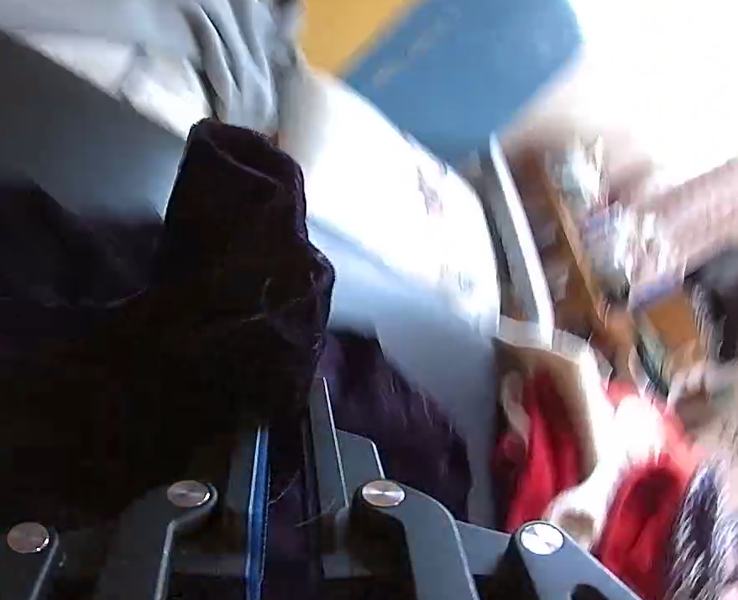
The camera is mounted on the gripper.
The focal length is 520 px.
Input: Compute the depth of the surface at 245,534 in camera coordinates. Reply in plain English.
Output: 0.074 m, roughly.
Input: Compute the depth of the surface at 348,472 in camera coordinates. Reply in plain English.
Output: 0.093 m, roughly.
Input: Compute the depth of the surface at 427,460 in camera coordinates. Reply in plain English.
Output: 0.367 m, roughly.
Input: Compute the depth of the surface at 563,460 in camera coordinates. Reply in plain English.
Output: 0.488 m, roughly.
Input: Compute the depth of the surface at 13,146 in camera coordinates. Reply in plain English.
Output: 0.234 m, roughly.
Input: Compute the depth of the surface at 436,272 in camera coordinates. Reply in plain English.
Output: 0.745 m, roughly.
